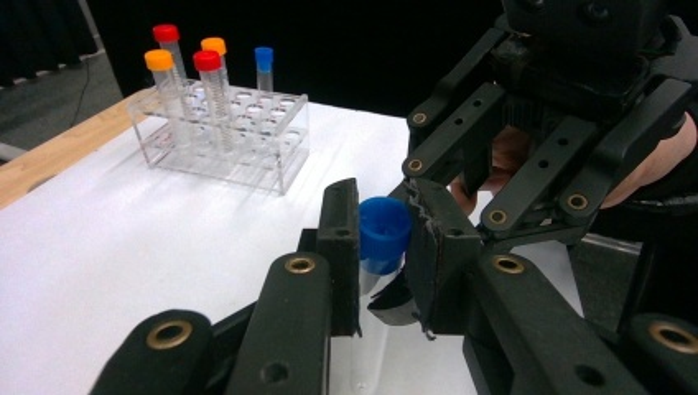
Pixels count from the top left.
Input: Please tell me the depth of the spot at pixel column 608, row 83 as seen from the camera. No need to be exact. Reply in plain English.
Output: The camera sees the spot at pixel column 608, row 83 at a depth of 5 in.
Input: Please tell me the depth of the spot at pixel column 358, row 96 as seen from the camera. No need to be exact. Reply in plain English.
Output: The camera sees the spot at pixel column 358, row 96 at a depth of 40 in.
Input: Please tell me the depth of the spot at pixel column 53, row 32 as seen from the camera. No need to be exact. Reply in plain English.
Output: The camera sees the spot at pixel column 53, row 32 at a depth of 76 in.
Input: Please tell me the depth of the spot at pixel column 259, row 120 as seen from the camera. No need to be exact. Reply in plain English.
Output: The camera sees the spot at pixel column 259, row 120 at a depth of 13 in.
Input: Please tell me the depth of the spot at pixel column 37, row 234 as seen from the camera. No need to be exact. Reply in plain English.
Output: The camera sees the spot at pixel column 37, row 234 at a depth of 12 in.
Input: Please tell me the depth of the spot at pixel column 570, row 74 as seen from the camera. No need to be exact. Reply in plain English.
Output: The camera sees the spot at pixel column 570, row 74 at a depth of 5 in.
